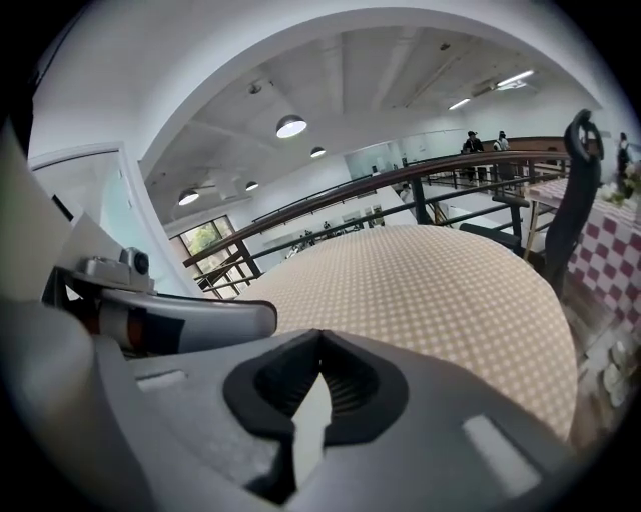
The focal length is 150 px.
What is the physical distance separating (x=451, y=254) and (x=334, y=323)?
0.39m

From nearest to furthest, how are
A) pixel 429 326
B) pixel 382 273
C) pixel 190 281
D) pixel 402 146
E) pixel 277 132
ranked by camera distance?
pixel 429 326 < pixel 382 273 < pixel 190 281 < pixel 277 132 < pixel 402 146

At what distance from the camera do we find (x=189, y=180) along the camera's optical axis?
11.590 ft

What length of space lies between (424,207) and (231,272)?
7061mm

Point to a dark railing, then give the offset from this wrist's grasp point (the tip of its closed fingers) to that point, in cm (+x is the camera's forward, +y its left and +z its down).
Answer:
(399, 174), offset (69.0, -47.4, -54.0)

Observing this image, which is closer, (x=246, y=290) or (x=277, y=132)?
(x=246, y=290)

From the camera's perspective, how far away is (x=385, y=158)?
649.0cm

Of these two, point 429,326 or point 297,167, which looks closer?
point 429,326

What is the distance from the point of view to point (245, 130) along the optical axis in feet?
11.68

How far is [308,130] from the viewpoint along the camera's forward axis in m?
5.36

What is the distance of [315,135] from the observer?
5.58 metres

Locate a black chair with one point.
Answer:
(576, 191)

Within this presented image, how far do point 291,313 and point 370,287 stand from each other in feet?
0.79

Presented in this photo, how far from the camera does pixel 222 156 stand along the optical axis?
405.8 centimetres

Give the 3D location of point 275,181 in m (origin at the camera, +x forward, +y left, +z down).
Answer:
(7.087, 2.373, -3.737)

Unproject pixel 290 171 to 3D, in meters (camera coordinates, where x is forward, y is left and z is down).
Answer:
(6.859, 1.560, -4.132)

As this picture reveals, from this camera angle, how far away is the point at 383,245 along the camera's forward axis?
1.871 ft

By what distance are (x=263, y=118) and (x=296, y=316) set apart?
218.81 inches

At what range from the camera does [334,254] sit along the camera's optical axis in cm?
66.1
